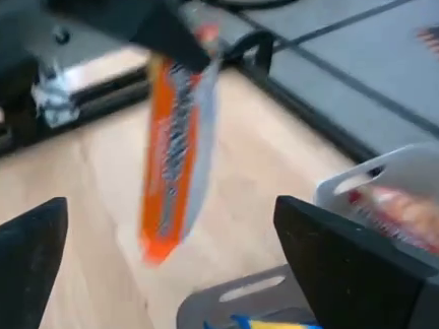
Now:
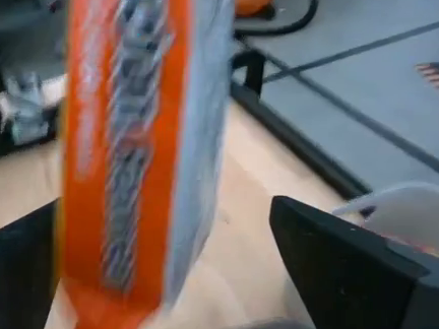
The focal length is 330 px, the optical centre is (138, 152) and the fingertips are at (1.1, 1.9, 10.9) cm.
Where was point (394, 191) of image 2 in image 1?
[400, 152]
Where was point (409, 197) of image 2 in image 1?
[414, 156]
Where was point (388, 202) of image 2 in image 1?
[396, 161]
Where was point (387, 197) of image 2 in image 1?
[395, 157]
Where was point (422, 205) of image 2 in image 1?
[425, 164]
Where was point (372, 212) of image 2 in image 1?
[381, 171]
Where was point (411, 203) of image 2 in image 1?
[416, 162]
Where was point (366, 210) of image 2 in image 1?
[375, 170]
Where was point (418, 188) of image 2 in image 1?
[420, 149]
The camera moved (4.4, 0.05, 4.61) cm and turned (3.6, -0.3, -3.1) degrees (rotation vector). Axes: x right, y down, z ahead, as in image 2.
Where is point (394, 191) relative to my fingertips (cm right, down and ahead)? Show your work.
Match in image 1: (400, 152)
Lens distortion: small
Without the rotation = (400, 152) rotated by (-3.6, 0.3, 3.1) degrees = (403, 187)
Parallax in x = 403 - 394 = 9 px, too small to triangulate
Estimated depth: about 25.8 cm
Right of the camera: about 20.3 cm
Down from the camera: about 3.1 cm
From the fingertips = (right, down, depth) - fingertips = (20.3, 3.1, 25.8) - (1.1, 1.9, 10.9) = (19.2, 1.2, 14.9) cm
Between the fingers? no
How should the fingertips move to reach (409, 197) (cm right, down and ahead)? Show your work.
Match in image 1: (414, 156)
Lens distortion: small
Without the rotation = (414, 156) rotated by (-3.6, 0.3, 3.1) degrees = (417, 192)
Parallax in x = 417 - 409 = 8 px, too small to triangulate
Estimated depth: about 26.0 cm
Right of the camera: about 21.7 cm
Down from the camera: about 3.6 cm
From the fingertips = (right, down, depth) - fingertips = (21.7, 3.6, 26.0) - (1.1, 1.9, 10.9) = (20.6, 1.7, 15.1) cm
Between the fingers? no
